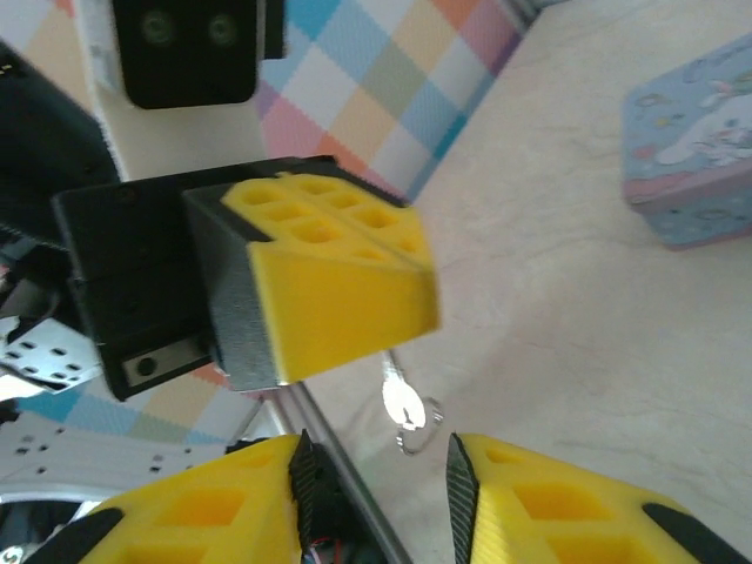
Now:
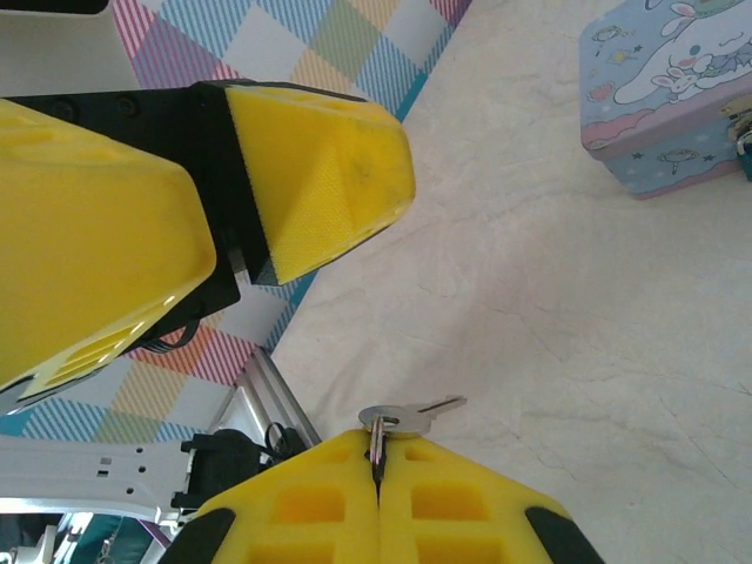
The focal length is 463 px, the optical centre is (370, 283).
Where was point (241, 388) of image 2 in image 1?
[267, 402]
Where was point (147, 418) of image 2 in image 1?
[176, 424]
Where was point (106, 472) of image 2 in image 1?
[157, 469]
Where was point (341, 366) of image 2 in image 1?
[372, 386]
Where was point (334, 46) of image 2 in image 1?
[383, 87]
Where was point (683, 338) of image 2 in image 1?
[712, 381]
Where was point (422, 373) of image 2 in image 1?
[455, 398]
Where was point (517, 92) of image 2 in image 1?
[556, 142]
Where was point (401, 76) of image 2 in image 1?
[442, 118]
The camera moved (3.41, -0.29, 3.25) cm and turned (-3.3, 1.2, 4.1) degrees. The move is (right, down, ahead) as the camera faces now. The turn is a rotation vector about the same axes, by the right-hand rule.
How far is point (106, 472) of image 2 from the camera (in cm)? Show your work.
Same point in image 1: (157, 469)
Lens distortion: small
Corrected for the turn = (157, 469) rotated by (3.3, -1.2, -4.1) degrees = (163, 455)
Disparity in x = 163 - 106 = 57 px
Pixels from centre = 163 - 370 = -207 px
Depth = (focal length * move right - pixels from centre * move ahead) / disparity = (463 * 3.41 - (-207) * 3.25) / 57 = (1578.83 - (-672.75)) / 57 = 2251.58 / 57 = 39.5 cm
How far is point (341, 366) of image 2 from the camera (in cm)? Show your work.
Same point in image 1: (372, 386)
Lens distortion: small
Corrected for the turn = (372, 386) rotated by (3.3, -1.2, -4.1) degrees = (369, 358)
Disparity in x = 369 - 341 = 28 px
Pixels from centre = 369 - 370 = -1 px
Depth = (focal length * move right - pixels from centre * move ahead) / disparity = (463 * 3.41 - (-1) * 3.25) / 28 = (1578.83 - (-3.25)) / 28 = 1582.08 / 28 = 56.5 cm
